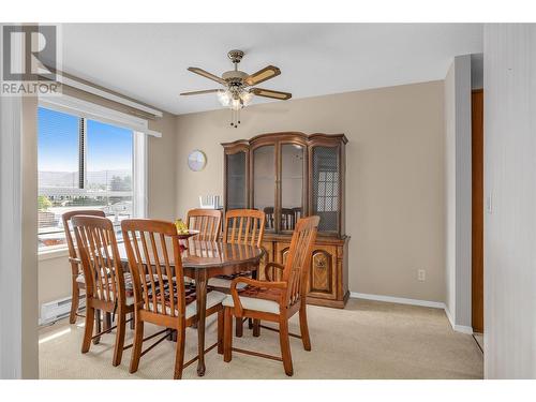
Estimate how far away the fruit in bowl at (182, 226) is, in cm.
248.2
